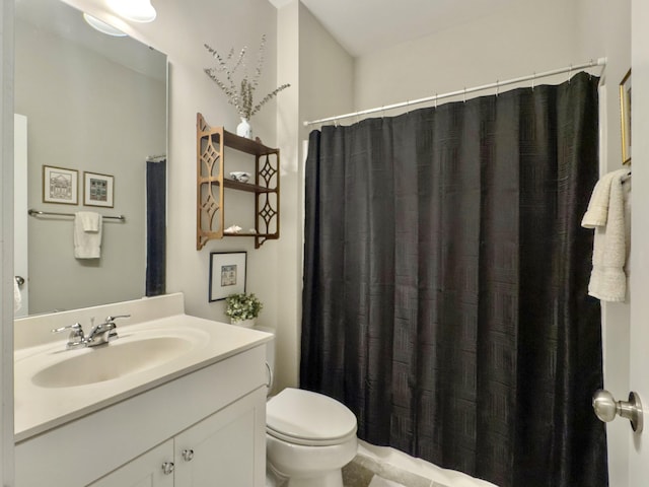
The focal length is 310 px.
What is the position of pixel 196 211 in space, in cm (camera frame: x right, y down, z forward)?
(-62, -15, 148)

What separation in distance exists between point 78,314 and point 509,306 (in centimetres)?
166

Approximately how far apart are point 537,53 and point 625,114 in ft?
4.19

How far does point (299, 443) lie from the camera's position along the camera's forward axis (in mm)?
1251

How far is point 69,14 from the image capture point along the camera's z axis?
1.06 metres

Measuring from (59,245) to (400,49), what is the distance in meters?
2.41

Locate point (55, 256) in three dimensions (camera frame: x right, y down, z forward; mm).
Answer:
(-904, 43, 1032)

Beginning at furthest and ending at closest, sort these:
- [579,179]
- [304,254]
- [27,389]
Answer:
[304,254] → [579,179] → [27,389]

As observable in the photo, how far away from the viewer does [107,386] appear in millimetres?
740

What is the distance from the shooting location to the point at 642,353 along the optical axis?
498 millimetres

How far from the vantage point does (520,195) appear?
1.32m

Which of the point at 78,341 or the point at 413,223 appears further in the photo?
the point at 413,223

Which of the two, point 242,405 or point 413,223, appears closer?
point 242,405

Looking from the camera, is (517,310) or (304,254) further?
(304,254)

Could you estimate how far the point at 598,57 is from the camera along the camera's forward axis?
1282mm

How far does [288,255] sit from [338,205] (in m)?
0.44

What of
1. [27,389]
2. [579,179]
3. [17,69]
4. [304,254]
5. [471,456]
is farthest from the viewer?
[304,254]

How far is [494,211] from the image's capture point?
136cm

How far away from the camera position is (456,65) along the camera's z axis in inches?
83.0

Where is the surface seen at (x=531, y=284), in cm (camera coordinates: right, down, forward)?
(88, 17, 131)

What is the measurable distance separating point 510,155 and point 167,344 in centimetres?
158

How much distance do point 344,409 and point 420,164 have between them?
48.6 inches

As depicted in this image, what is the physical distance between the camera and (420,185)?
5.01 feet
